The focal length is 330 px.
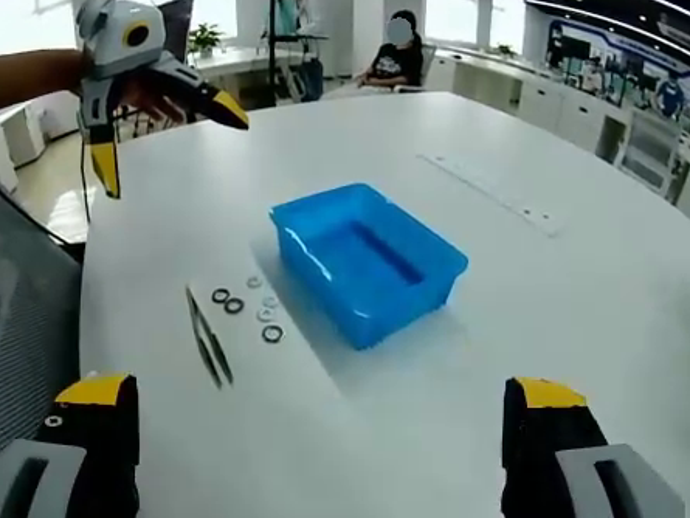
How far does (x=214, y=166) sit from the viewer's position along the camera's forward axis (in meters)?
0.52

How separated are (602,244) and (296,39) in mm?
1863

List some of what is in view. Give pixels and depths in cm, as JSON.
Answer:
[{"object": "container", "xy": [368, 256], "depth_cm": 35.2}, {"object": "washers", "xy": [233, 306], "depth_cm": 29.1}]

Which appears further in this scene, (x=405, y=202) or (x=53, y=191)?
(x=53, y=191)

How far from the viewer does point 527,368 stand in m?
0.25

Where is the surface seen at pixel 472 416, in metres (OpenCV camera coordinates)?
(0.098, 0.121, 0.217)

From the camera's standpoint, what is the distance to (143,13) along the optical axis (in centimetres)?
18.6

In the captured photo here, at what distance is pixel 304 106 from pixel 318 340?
2.448 ft

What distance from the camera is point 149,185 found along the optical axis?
1.538ft

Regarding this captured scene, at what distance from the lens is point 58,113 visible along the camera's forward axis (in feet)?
8.78

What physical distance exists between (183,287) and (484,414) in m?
0.30

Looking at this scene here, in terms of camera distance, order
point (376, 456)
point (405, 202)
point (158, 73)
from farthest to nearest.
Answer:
point (405, 202)
point (158, 73)
point (376, 456)

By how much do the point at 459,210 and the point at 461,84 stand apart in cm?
297.4

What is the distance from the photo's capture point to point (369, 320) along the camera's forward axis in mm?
229

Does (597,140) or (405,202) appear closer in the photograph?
(405,202)

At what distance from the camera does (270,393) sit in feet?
0.75

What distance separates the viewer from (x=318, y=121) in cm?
71.6

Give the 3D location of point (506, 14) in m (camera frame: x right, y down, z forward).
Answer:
(3.112, -4.429, 4.279)
